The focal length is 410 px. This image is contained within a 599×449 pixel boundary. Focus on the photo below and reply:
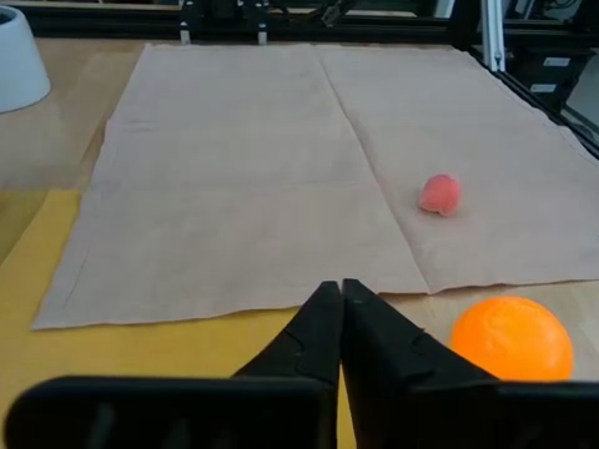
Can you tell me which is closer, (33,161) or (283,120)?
(33,161)

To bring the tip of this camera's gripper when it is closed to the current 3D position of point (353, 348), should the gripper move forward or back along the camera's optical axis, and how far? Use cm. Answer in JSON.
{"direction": "back", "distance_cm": 2.5}

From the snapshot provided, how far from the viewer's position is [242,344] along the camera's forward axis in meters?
0.216

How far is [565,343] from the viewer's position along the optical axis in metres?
0.182

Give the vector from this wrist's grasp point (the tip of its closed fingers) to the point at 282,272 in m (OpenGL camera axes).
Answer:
(-0.022, -0.010, -0.146)

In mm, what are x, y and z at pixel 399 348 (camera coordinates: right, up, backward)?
(17, -21, -67)

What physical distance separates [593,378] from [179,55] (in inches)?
20.92

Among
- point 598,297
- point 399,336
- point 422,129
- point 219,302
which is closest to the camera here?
point 399,336

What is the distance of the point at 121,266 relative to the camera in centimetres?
25.1

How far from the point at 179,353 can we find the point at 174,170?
17.1 centimetres

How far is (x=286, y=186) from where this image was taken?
32.5 cm

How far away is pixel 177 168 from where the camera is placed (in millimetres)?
334

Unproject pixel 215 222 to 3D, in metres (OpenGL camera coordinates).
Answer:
(-0.060, 0.001, -0.287)

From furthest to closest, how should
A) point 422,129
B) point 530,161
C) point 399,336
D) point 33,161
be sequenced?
1. point 422,129
2. point 530,161
3. point 33,161
4. point 399,336

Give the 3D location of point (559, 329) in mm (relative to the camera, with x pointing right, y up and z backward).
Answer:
(121, -49, -185)

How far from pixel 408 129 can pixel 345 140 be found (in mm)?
74

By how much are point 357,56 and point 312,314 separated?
544 mm

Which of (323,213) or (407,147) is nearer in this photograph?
(323,213)

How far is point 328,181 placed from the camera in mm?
333

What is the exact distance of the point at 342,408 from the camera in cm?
19.1

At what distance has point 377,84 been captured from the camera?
19.28 inches

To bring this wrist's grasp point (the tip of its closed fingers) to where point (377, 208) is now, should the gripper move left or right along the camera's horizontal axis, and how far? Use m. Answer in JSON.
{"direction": "right", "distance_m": 0.049}

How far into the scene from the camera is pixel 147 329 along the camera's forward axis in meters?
0.219

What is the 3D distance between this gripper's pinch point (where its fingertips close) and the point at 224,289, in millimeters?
145

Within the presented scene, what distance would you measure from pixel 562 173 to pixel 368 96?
21.4 centimetres

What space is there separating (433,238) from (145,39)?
0.493 metres
